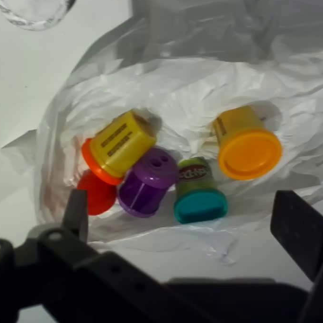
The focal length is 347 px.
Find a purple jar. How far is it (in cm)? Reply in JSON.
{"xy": [147, 183], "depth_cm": 32.2}
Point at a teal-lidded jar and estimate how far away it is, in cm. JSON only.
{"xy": [201, 205], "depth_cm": 32.7}
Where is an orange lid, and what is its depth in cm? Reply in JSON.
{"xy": [249, 153], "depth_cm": 29.0}
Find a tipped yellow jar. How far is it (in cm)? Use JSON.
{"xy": [122, 143], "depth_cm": 29.7}
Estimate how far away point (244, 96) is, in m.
0.30
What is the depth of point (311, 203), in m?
0.32
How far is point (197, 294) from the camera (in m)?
0.09
